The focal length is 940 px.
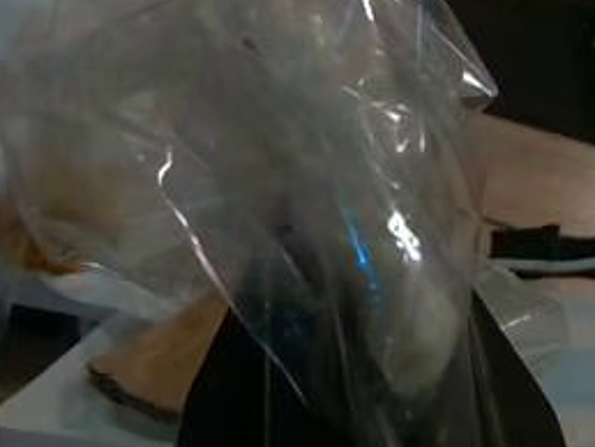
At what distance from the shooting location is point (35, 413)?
0.25 meters

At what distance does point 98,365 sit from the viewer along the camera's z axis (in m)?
0.25

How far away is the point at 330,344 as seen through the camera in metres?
0.08

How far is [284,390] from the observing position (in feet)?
0.25

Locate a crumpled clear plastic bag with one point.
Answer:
(266, 144)

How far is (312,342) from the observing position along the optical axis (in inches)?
3.03

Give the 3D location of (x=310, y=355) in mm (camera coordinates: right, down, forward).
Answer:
(1, 10, 77)

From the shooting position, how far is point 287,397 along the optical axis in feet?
0.25

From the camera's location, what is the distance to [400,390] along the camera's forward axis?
0.249 feet

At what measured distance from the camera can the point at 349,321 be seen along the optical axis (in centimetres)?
7.7

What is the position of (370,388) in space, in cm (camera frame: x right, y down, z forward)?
(0.6, 1.3, 7.6)
